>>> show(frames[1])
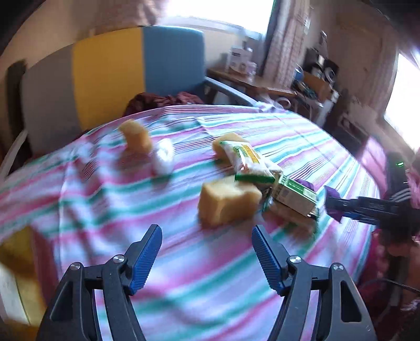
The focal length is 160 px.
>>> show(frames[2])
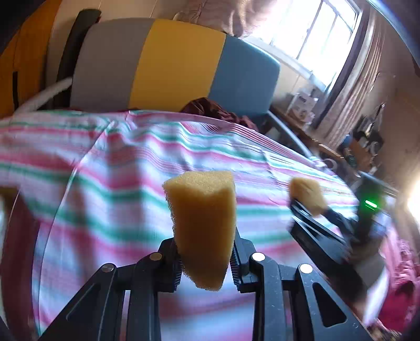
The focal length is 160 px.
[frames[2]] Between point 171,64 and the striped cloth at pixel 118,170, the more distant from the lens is point 171,64.
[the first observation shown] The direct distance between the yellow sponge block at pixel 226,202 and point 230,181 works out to 36 mm.
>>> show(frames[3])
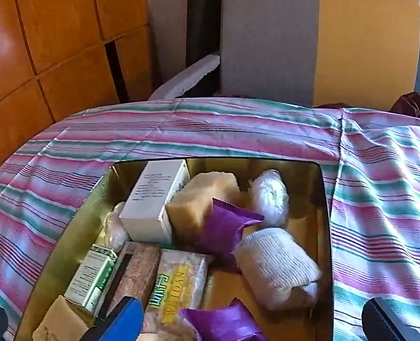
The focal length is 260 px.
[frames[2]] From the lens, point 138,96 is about 641 mm away.
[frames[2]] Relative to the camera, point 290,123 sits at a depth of 870 mm.
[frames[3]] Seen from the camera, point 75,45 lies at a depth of 870 mm.
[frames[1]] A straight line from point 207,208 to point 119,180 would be 156 mm long.
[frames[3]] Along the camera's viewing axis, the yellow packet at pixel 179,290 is 206 mm out.
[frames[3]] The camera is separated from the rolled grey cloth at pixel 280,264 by 184 mm.
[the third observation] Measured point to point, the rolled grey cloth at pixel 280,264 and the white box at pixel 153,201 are 146 mm apart.
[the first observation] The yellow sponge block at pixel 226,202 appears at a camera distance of 189 mm.
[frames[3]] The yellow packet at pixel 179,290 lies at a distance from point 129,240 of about 99 mm.
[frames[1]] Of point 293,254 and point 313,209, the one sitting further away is point 313,209.
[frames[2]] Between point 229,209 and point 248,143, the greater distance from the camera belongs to point 248,143.
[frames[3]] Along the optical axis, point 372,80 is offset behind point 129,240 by 492 mm.
